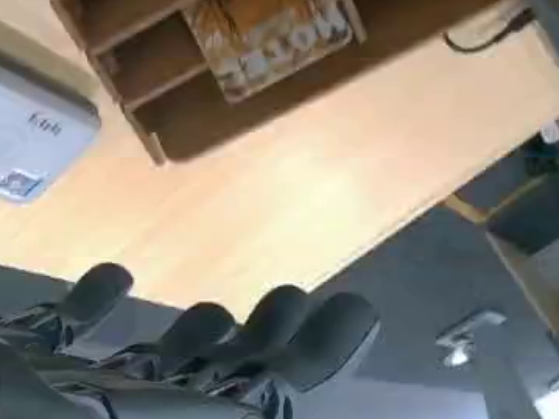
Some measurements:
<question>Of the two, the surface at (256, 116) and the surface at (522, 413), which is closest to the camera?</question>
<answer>the surface at (256, 116)</answer>
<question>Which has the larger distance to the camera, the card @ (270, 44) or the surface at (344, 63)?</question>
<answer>the surface at (344, 63)</answer>
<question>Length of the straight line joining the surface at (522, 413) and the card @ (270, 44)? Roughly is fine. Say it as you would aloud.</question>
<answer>three thousand six hundred thirty-two millimetres</answer>
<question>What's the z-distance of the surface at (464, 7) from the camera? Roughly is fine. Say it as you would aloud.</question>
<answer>three hundred fourteen millimetres</answer>
